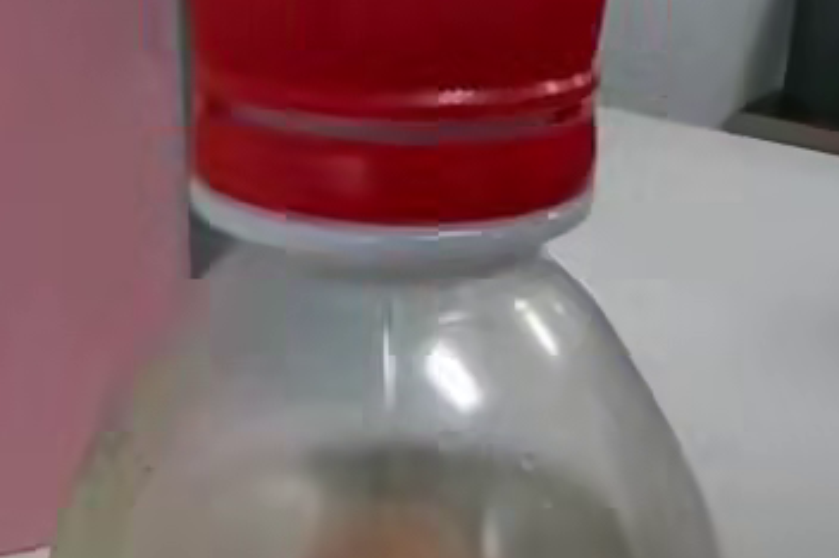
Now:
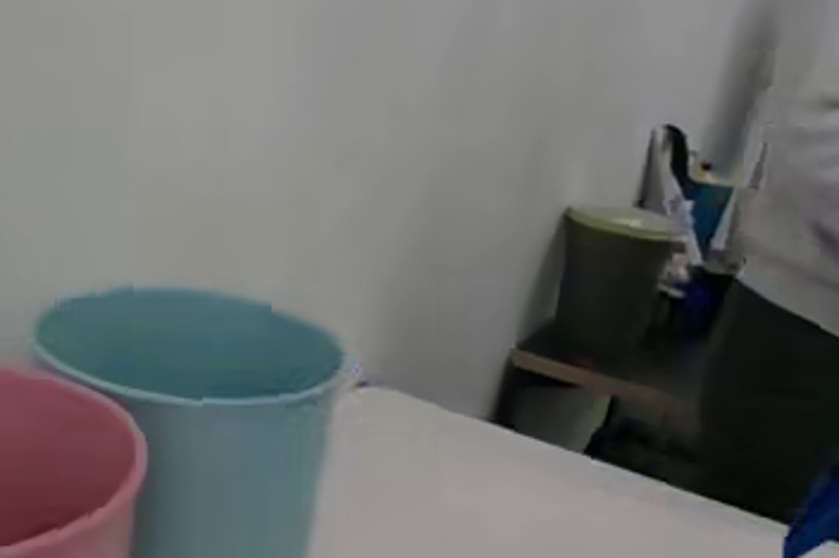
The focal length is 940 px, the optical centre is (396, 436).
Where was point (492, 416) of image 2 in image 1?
hidden
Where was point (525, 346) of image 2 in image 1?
[750, 110]
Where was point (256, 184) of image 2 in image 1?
out of view
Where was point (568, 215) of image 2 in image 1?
out of view
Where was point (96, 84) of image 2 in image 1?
out of view
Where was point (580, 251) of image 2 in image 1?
out of view
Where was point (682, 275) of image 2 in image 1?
out of view
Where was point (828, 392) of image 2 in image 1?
out of view
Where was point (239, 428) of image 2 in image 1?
out of view
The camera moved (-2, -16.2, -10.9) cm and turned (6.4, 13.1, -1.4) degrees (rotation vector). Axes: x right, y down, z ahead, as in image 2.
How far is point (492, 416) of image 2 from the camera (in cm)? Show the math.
Match in image 1: hidden, so can't triangulate
Depth ≈ 166.8 cm
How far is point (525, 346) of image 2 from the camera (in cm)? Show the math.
Match in image 1: (750, 110)
Lens distortion: small
With the camera's turn undone = (750, 110) rotated by (-6.4, -13.1, 1.4) degrees = (519, 244)
Parallax in y = 244 − 346 = -102 px
Pixels from centre = 244 − 436 = -192 px
Depth = (focal length × move down − pixels from centre × move ahead) / parallax = (940 × (-16.2) − (-192) × (-10.9)) / (-102) = (-15228 − 2092.8) / (-102) = -17320.8 / (-102) = 169.8 cm
